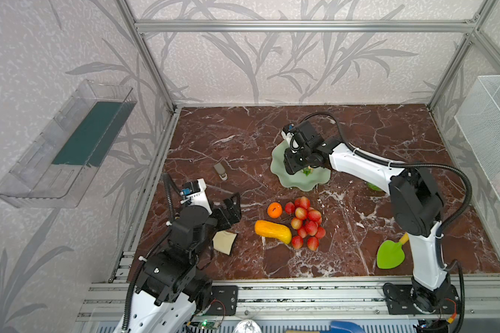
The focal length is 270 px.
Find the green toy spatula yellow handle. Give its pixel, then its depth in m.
(391, 254), 0.836 m
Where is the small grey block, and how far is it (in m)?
(220, 170), 0.986 m
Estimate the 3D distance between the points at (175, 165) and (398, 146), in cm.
87.6
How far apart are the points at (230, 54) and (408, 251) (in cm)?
93.0
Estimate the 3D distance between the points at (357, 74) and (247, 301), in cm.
91.5
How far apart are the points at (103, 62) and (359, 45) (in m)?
0.877
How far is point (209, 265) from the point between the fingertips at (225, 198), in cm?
18.4
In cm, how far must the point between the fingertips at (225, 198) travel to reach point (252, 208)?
19.1
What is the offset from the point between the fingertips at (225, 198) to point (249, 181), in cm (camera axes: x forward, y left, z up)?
23.4, -3.1, 0.5
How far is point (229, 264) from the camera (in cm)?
82.1
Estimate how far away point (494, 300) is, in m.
0.776
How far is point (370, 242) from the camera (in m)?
0.861
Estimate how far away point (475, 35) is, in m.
0.974
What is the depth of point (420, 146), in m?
1.099
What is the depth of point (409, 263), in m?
0.826
